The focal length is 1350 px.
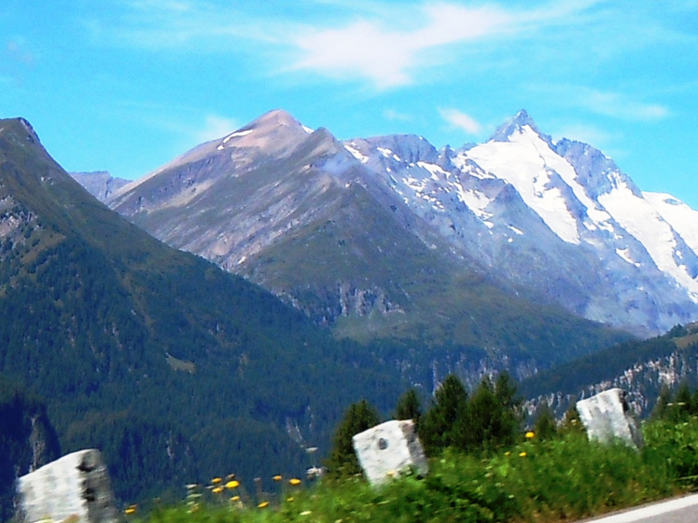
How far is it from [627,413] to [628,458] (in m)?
0.76

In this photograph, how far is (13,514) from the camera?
799 centimetres

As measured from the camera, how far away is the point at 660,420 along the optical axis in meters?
15.2

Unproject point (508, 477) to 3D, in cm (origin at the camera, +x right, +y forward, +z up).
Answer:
(123, 1063, -168)

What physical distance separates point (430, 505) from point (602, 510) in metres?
1.91

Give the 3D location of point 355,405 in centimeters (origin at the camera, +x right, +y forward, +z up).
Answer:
(29, 7587, -801)

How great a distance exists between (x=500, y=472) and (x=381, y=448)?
3.14 ft

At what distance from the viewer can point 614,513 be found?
36.0 feet

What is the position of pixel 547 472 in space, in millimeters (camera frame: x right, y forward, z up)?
(1596, 11119, -1704)

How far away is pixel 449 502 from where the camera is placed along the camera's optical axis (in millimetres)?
9950

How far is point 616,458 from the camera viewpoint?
1187 centimetres

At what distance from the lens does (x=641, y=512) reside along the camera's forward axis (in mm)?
10824

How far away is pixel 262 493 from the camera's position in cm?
1032

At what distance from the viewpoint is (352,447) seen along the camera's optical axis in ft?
36.9

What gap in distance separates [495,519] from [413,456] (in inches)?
31.4

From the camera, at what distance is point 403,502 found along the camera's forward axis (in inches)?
385

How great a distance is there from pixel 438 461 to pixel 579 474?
1.27 metres
